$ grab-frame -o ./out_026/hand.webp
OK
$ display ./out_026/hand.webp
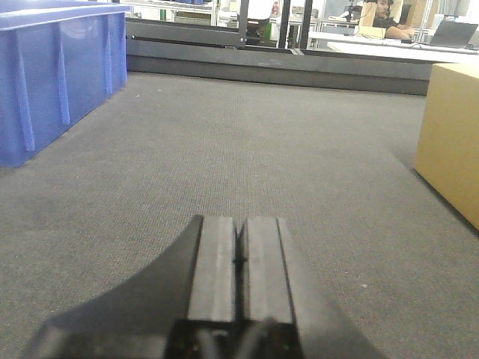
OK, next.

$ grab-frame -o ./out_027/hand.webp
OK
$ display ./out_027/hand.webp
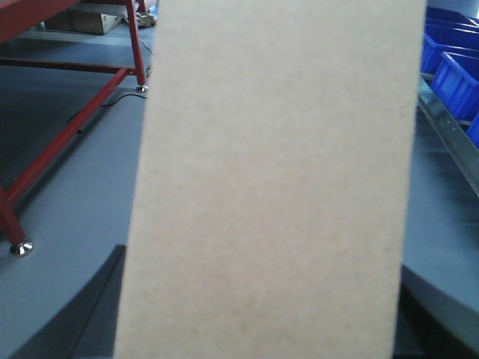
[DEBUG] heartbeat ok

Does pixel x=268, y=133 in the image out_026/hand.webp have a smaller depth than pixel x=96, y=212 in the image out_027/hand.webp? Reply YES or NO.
YES
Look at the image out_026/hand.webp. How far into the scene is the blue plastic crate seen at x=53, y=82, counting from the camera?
49.2 centimeters
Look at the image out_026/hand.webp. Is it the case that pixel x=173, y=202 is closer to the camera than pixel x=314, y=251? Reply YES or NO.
NO
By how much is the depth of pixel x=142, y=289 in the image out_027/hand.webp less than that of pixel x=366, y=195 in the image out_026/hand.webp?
36.9 centimeters
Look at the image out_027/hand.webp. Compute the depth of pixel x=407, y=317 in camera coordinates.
8.6 centimeters
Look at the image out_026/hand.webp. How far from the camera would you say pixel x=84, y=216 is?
35.5 centimeters
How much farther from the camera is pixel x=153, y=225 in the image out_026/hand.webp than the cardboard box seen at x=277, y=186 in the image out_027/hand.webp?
27.4 centimeters
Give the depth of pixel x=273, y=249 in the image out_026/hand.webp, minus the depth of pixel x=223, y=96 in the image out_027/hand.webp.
2.3 centimeters
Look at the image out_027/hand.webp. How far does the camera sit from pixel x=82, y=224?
128.1 centimeters
